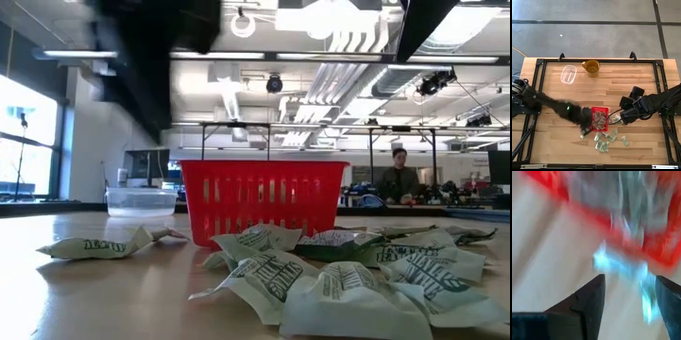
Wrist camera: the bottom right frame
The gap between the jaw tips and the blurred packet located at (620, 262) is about 8 centimeters.
